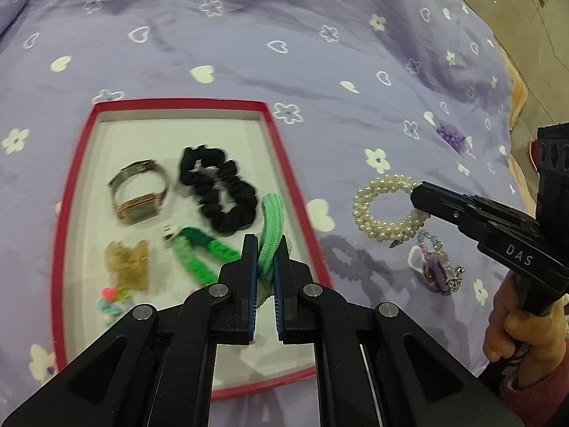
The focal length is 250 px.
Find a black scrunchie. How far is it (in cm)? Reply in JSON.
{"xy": [240, 217], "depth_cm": 21.6}
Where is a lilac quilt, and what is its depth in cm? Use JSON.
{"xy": [302, 15], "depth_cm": 41.9}
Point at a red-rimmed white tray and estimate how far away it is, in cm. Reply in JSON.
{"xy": [122, 132], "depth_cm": 24.7}
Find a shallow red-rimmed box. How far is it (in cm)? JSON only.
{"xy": [182, 108], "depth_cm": 27.5}
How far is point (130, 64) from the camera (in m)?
0.302
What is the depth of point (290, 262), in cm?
9.6
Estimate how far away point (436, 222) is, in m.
0.286
